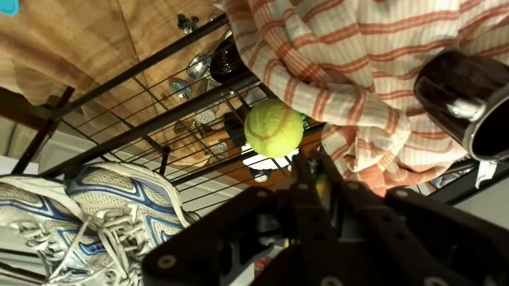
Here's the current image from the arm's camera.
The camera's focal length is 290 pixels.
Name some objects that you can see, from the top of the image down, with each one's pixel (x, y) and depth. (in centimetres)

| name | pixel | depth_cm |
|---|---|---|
| metal spoon | [199, 65] | 61.7 |
| striped cloth | [353, 66] | 25.3 |
| metal spoon | [179, 86] | 65.2 |
| dark brown mug | [467, 97] | 22.7 |
| yellow tennis ball | [273, 129] | 28.5 |
| black wire rack | [182, 134] | 77.6 |
| white blue sneaker | [134, 209] | 37.2 |
| white blue sneaker | [38, 209] | 36.4 |

